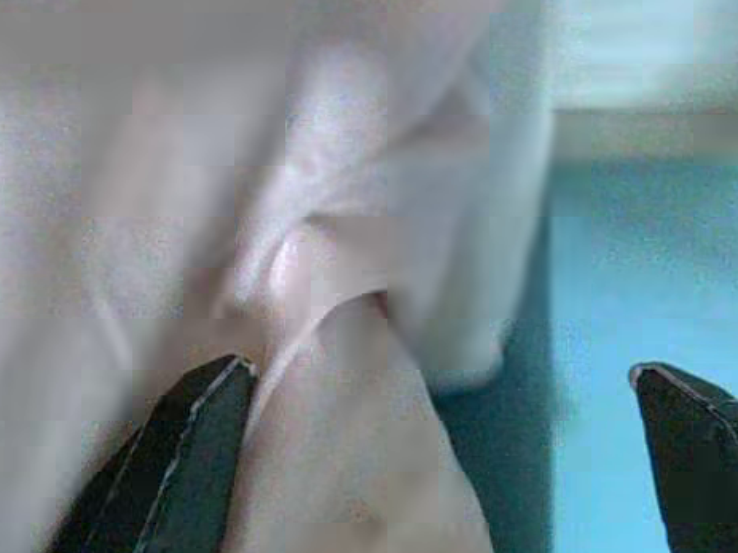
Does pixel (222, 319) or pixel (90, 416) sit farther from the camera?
Pixel (222, 319)
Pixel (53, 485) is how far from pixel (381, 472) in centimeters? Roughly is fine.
5 cm
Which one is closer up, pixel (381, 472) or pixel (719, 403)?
Pixel (719, 403)
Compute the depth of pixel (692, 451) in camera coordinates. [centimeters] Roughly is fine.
9 cm
